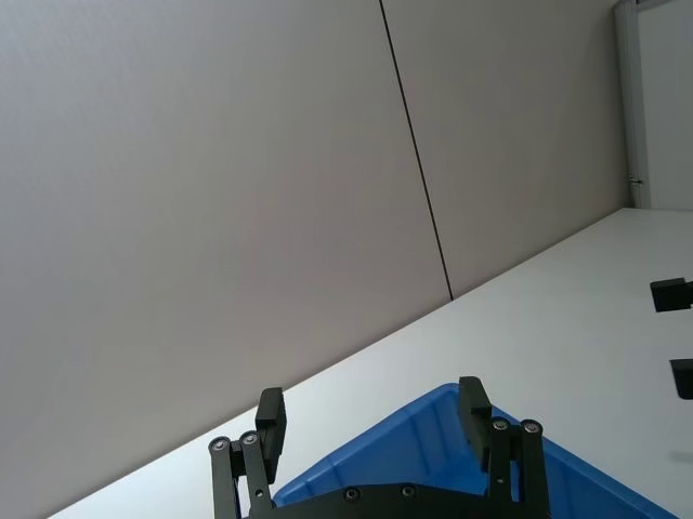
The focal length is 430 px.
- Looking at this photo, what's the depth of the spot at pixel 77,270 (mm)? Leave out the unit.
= 418
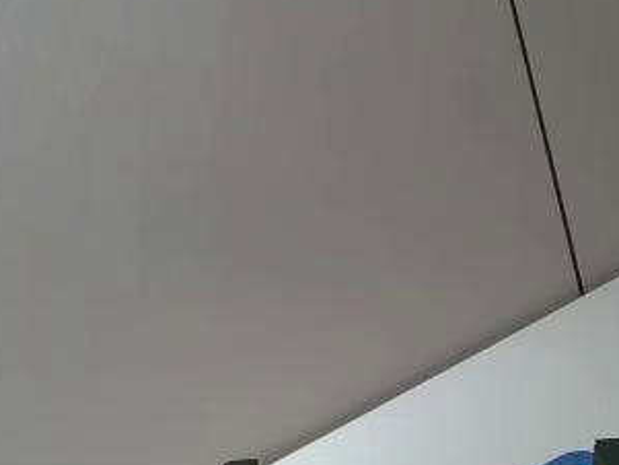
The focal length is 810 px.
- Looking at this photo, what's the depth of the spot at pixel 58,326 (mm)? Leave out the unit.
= 486
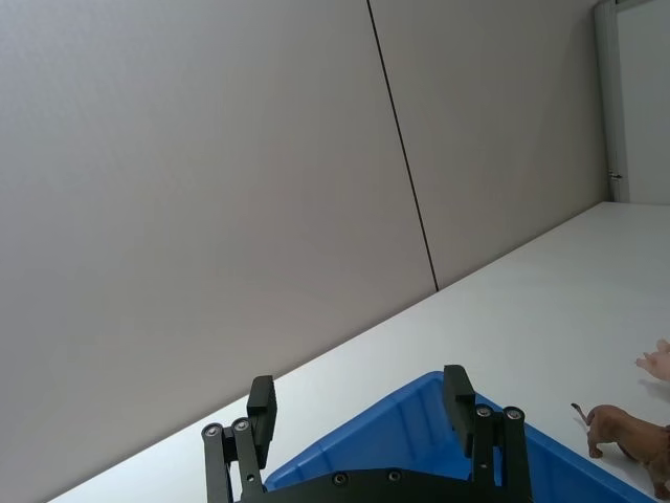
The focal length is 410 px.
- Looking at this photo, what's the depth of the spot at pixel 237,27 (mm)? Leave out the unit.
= 463
